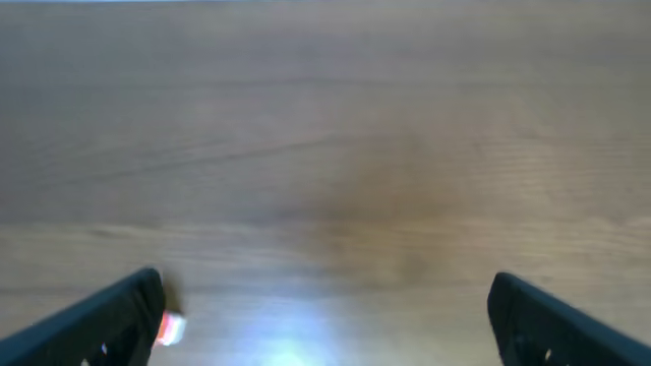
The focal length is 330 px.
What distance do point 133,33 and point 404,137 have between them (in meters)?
0.46

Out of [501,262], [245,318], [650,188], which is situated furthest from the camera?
[650,188]

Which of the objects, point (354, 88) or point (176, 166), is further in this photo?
point (354, 88)

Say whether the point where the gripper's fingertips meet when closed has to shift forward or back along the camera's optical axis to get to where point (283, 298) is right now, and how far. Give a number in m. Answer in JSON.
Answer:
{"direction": "forward", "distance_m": 0.288}

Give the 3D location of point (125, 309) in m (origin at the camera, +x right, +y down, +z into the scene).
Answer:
(-0.048, 0.030, 0.081)

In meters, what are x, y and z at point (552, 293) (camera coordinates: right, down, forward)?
(0.272, 0.127, 0.393)

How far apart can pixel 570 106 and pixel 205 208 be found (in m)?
0.54

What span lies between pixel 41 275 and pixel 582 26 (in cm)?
86.1

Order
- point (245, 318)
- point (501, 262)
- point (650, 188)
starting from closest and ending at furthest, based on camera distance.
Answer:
point (245, 318) → point (501, 262) → point (650, 188)

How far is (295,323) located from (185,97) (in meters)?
0.35

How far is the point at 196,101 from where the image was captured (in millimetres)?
488

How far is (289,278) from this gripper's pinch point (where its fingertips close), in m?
0.31

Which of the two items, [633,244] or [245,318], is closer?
[245,318]

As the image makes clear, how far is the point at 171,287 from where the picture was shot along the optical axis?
39.1 centimetres

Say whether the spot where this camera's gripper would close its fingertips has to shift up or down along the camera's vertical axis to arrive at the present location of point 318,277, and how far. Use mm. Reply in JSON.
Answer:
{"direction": "down", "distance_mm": 77}

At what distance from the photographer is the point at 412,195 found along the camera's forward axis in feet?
1.43

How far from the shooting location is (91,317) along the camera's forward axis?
7.3cm

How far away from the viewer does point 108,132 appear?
468 millimetres

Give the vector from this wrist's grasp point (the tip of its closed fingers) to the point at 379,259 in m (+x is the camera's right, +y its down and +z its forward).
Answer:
(0.068, 0.059, 0.307)

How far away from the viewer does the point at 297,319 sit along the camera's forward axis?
14.94 inches

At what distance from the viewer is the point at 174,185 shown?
44.0 centimetres

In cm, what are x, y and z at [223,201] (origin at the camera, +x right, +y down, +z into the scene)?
(-13.1, 2.0, 43.2)

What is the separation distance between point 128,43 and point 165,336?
0.45 m

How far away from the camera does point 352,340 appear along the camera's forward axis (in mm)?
372

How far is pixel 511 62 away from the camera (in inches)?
20.35

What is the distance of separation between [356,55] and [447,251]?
0.32m

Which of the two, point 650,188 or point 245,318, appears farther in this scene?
point 650,188
